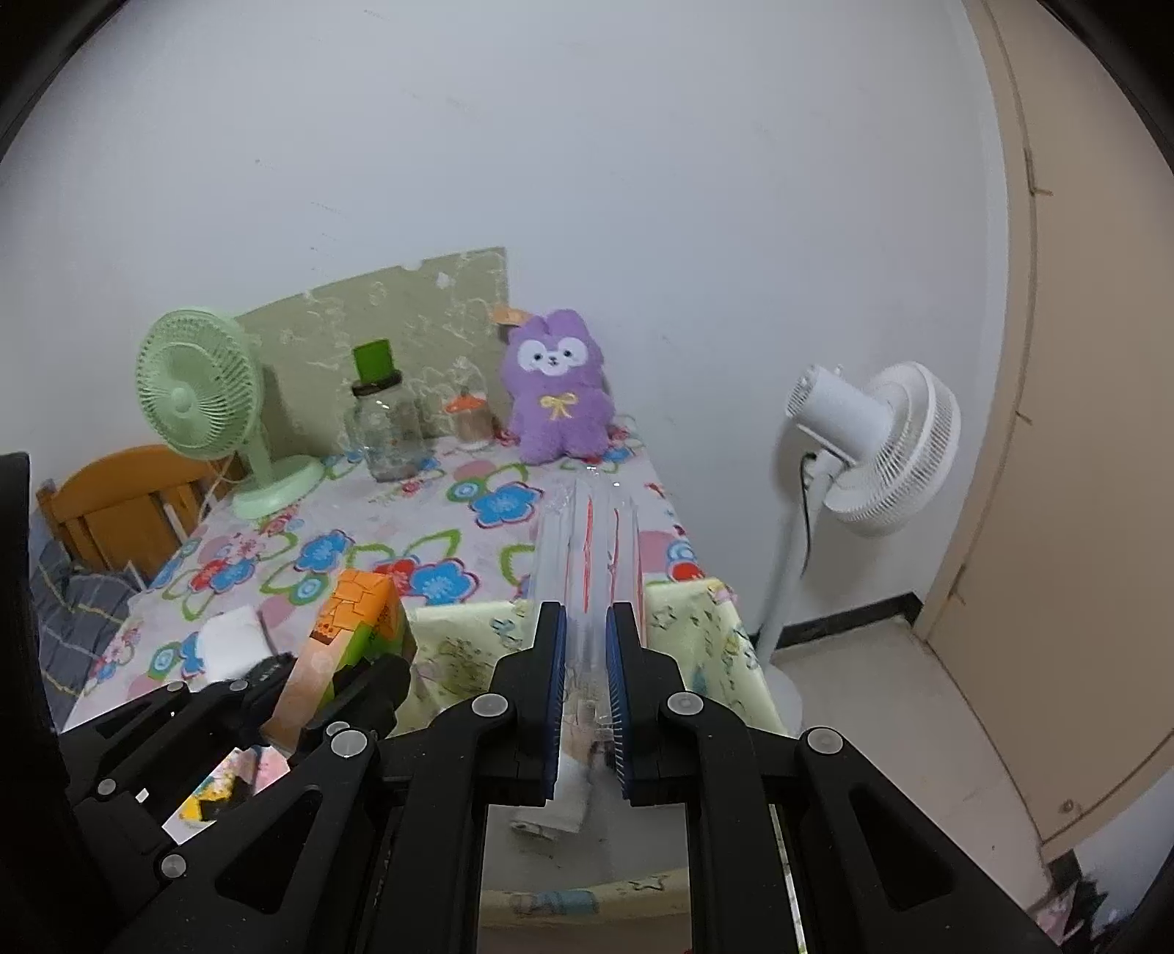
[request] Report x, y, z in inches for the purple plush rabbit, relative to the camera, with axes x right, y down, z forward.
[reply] (-1.6, -6.8, 22.4)
